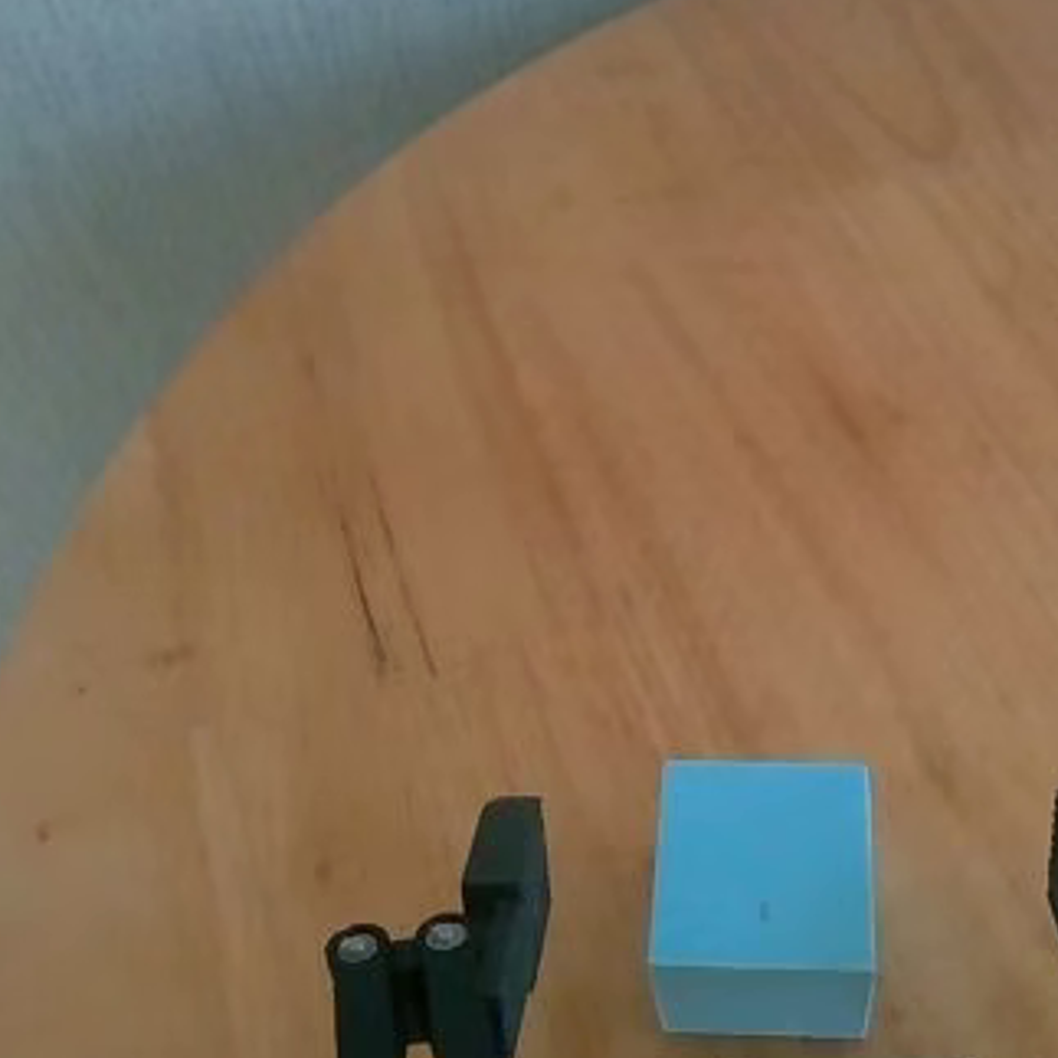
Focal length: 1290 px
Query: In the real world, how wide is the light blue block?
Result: around 30 millimetres
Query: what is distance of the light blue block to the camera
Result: around 172 millimetres
